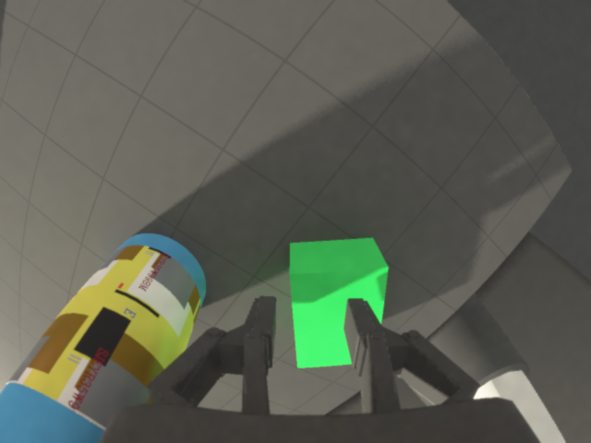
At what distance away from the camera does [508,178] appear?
15.2 cm

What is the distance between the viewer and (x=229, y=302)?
7.18 inches

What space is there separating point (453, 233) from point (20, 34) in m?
0.300

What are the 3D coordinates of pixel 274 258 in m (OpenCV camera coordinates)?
(-0.012, 0.021, 0.170)

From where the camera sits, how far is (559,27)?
63.3cm

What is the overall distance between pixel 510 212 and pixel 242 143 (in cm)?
16.7

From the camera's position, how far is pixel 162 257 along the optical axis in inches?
5.79

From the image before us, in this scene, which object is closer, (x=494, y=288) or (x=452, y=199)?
(x=452, y=199)

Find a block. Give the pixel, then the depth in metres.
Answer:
[329,293], 0.142 metres

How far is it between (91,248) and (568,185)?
144.2 centimetres

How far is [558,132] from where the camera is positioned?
79.5 cm

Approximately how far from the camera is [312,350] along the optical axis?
15.8 centimetres

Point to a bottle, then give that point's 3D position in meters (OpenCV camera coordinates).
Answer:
(105,344), at (-0.068, 0.044, 0.088)

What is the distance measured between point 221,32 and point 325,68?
53 millimetres

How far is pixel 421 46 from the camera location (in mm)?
124

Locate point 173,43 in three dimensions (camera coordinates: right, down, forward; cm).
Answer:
(-6.0, -8.7, 12.2)

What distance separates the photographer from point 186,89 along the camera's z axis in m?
0.132

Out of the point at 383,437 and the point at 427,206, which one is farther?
the point at 427,206

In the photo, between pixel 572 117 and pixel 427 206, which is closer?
pixel 427 206
